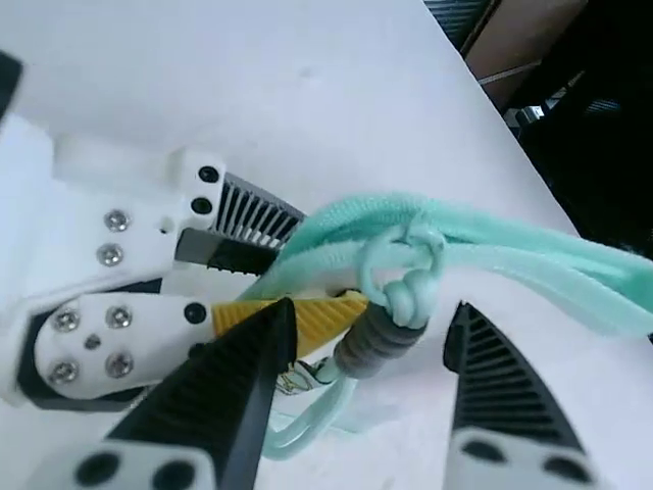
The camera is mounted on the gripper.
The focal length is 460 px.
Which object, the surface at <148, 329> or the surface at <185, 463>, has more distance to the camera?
The surface at <148, 329>
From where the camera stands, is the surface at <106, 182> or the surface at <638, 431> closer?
The surface at <106, 182>
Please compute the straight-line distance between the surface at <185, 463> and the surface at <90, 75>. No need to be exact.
36 centimetres
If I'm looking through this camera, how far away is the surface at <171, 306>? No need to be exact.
13 centimetres
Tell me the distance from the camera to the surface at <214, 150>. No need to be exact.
36 centimetres
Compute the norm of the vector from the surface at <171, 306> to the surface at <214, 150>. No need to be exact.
26 centimetres
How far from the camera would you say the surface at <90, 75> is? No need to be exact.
35 centimetres
